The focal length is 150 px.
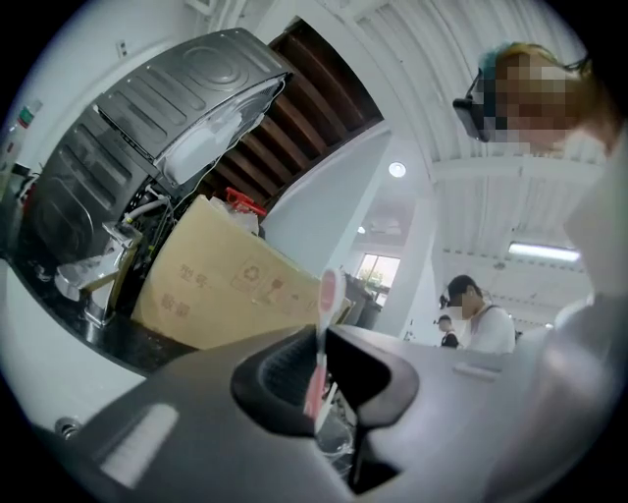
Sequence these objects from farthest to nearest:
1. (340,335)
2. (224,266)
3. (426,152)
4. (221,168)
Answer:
1. (221,168)
2. (426,152)
3. (224,266)
4. (340,335)

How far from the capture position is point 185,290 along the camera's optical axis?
22.5 centimetres

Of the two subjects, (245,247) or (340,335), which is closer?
(340,335)

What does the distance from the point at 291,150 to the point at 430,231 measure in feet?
5.732

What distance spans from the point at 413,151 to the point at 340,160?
79.2 centimetres

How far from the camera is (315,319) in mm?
410

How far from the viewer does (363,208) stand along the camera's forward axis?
0.885 meters

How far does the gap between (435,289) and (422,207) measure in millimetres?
3442

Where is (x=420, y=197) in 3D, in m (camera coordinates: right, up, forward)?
(1.323, 0.681, 1.604)

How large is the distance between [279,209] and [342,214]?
53.15 inches

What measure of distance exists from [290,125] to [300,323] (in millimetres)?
1788

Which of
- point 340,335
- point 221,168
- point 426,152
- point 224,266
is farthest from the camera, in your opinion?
point 221,168

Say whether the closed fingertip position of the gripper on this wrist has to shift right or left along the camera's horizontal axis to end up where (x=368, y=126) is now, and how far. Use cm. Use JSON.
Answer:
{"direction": "right", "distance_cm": 52.2}

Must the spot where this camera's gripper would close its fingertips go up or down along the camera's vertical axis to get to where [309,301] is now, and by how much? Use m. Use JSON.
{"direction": "down", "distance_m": 0.079}

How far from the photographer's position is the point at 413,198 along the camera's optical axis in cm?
182.8

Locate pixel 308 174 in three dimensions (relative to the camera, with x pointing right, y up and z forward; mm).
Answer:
(-116, 1104, 1980)

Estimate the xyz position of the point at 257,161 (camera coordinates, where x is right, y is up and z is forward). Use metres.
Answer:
(-0.736, 1.118, 1.608)

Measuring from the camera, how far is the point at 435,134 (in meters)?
1.053

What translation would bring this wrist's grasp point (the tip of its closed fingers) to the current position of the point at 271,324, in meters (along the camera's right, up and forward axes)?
(-0.120, -0.127, 0.224)

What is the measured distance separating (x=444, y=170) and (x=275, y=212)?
2.206 metres

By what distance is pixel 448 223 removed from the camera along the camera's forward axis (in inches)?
75.24

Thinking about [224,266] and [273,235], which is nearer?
[224,266]

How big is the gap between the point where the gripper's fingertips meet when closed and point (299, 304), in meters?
0.274

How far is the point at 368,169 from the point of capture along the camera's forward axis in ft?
3.354

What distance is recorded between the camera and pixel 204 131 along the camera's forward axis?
16.03 inches

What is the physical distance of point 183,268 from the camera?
0.220 metres

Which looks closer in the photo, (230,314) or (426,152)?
(230,314)
